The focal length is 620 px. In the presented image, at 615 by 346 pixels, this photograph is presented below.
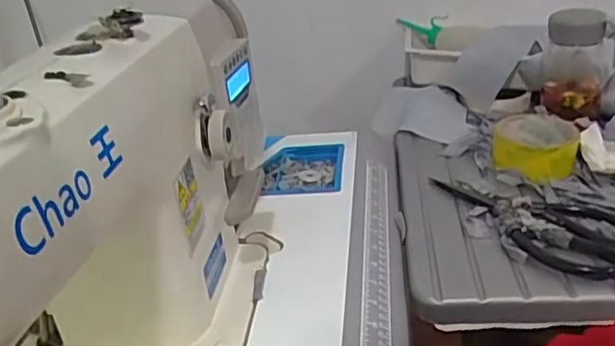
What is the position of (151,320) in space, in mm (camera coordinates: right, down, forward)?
(-112, 105, 445)

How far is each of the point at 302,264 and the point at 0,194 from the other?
31.4cm

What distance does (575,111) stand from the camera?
731mm

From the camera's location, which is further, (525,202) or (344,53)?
(344,53)

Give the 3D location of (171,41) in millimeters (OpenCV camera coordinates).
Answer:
(-103, -100, 473)

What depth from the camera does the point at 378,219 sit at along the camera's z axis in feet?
1.983

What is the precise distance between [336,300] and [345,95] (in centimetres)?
66.4

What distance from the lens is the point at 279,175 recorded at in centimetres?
70.0

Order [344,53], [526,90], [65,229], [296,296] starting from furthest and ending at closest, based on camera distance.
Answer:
[344,53], [526,90], [296,296], [65,229]

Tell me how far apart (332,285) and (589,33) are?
43.0 cm

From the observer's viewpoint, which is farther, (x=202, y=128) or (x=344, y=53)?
(x=344, y=53)

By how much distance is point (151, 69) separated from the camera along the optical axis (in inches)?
16.56

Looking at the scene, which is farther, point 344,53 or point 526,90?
point 344,53

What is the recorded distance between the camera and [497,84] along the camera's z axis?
84.5 centimetres

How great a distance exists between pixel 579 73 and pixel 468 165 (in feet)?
0.695

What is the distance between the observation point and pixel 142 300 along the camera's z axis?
43.0cm

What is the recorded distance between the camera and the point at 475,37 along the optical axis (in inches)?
34.74

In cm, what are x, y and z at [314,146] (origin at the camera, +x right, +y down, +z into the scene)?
(0.8, -3.3, 75.8)

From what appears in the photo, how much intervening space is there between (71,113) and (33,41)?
0.845 meters

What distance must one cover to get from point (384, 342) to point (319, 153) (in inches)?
12.58

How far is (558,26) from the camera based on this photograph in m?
0.713

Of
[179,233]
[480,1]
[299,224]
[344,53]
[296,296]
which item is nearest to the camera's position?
[179,233]

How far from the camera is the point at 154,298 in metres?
0.432
